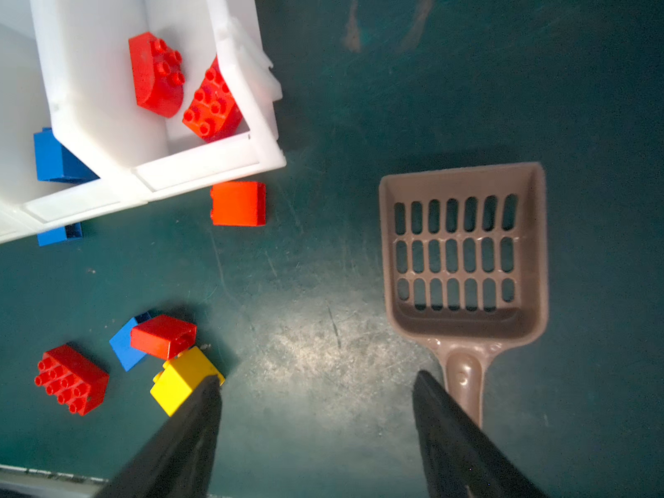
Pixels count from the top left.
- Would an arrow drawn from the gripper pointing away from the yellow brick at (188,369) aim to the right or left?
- right
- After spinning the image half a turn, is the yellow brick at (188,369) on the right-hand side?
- yes
